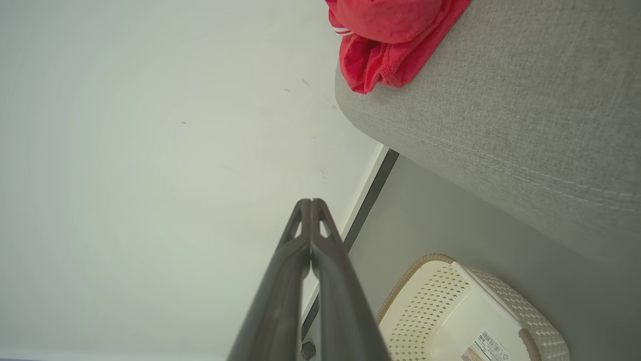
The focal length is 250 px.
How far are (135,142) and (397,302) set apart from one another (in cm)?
68.4

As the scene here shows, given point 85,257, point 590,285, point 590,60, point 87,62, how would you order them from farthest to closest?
point 85,257 > point 87,62 > point 590,285 > point 590,60

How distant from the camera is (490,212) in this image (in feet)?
1.554

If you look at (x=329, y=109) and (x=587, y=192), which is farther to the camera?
(x=329, y=109)

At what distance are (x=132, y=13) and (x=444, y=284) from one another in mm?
791

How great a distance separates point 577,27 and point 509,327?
1.500ft

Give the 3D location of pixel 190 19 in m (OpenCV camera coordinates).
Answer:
(-0.268, -0.361, 0.483)

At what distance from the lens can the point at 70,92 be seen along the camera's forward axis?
1.607 feet

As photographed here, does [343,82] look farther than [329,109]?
No

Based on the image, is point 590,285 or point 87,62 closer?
point 590,285

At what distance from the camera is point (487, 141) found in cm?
17.4

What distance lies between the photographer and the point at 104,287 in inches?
28.88

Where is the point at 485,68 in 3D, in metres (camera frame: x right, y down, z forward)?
(0.113, -0.090, 0.166)

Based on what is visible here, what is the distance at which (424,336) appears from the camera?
520 millimetres

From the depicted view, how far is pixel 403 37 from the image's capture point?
0.191 m

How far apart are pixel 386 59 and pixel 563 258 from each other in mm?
404

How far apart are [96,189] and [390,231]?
0.792 meters

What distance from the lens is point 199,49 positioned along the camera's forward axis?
51.1cm

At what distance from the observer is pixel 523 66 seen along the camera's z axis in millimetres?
142

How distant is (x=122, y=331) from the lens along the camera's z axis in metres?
0.848

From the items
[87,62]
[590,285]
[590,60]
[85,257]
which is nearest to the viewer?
[590,60]

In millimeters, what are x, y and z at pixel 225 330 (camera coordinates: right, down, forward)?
(-380, 522, 949)

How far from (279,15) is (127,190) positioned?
56.3cm
